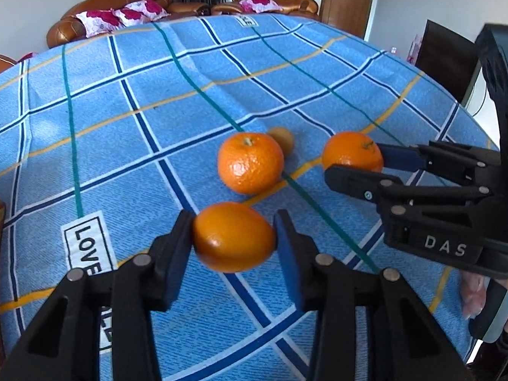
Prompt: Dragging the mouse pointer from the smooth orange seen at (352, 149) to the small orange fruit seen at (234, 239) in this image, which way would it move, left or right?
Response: left

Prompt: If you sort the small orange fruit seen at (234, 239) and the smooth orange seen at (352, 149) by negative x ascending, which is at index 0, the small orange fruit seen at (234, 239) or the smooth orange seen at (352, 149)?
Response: the smooth orange

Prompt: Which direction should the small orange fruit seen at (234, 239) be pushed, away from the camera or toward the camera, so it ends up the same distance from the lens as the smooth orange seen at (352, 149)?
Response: away from the camera

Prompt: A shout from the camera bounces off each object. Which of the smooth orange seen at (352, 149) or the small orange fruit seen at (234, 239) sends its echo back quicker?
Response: the small orange fruit

